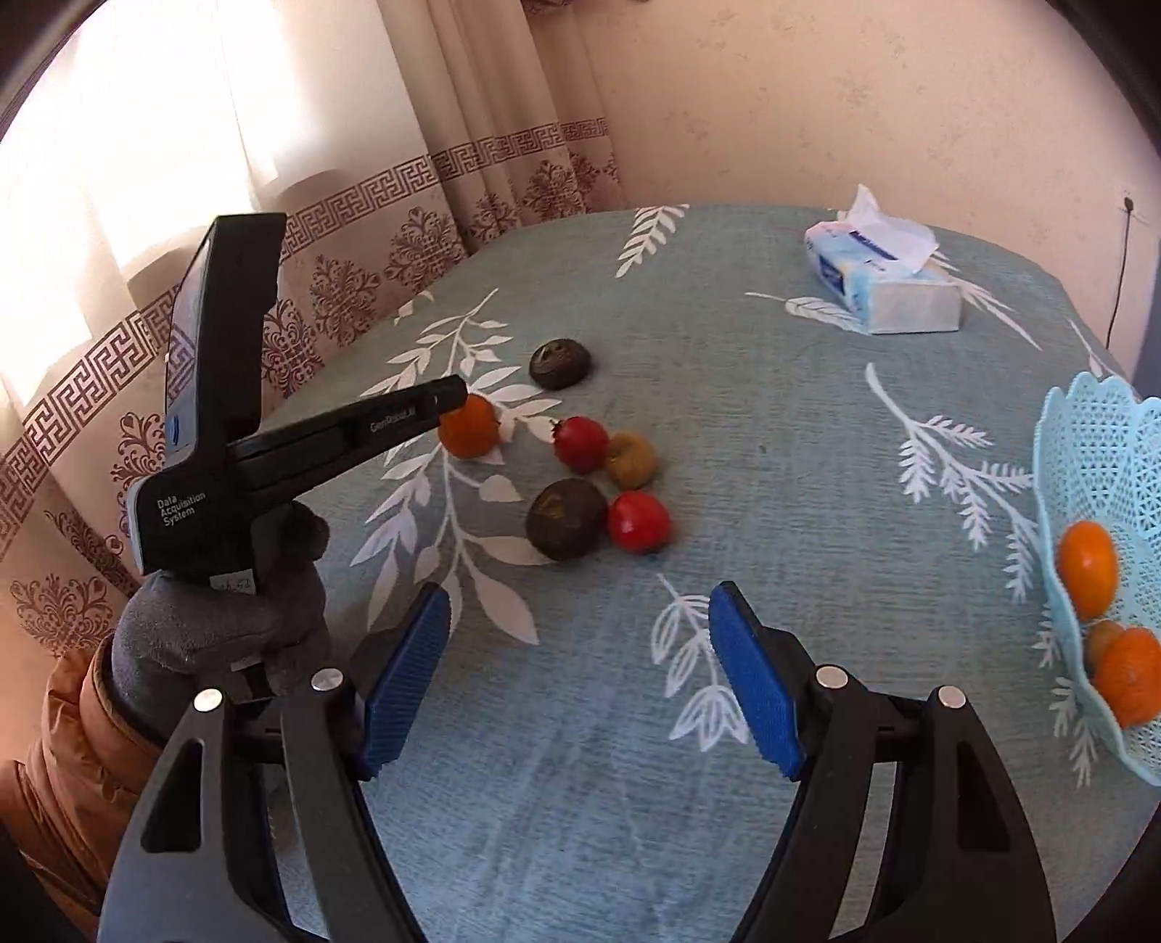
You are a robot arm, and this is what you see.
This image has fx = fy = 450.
Operator: Is the dark round fruit at x=559, y=363 narrow enough to fit between fingers that open to 0.02 m? Return a boolean.
Robot: False
Operator: Is the 0.018 m opening of the gripper too small for the red fruit at x=581, y=443? Return a boolean.
Robot: True
Operator: For the orange at x=472, y=426 to reach the location of the yellowish fruit at x=632, y=459, what distances along the camera's left/right, up/down and forward/back are needed?
Robot: Right 0.084 m, down 0.020 m, back 0.039 m
Operator: In the wrist camera's frame, what's the left/right, up/down and forward/back translation from the dark round fruit at x=559, y=363 to the orange at x=472, y=426?
Robot: Left 0.048 m, down 0.045 m, back 0.038 m
